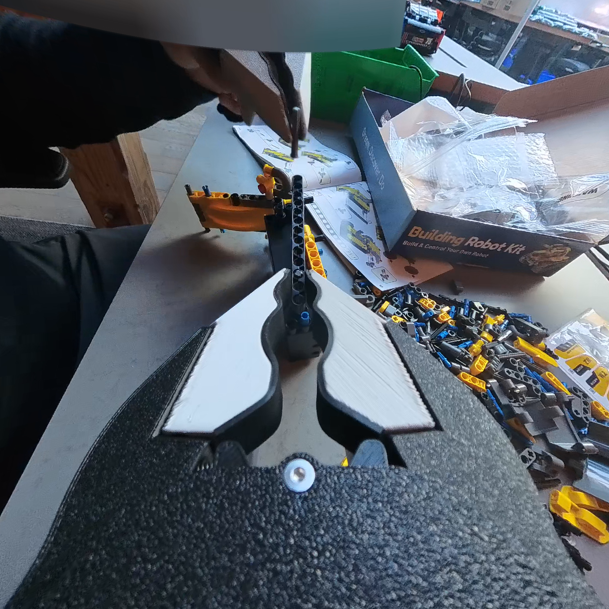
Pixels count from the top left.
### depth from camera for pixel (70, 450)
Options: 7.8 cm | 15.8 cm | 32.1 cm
15.8 cm

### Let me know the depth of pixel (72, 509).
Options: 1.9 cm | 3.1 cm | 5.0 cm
5.0 cm

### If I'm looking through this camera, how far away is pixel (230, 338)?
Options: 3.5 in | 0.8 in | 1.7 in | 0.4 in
3.5 in

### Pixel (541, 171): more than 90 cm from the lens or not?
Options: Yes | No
No

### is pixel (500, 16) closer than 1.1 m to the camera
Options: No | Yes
No

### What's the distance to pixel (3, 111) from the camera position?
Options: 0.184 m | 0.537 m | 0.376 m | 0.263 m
0.263 m

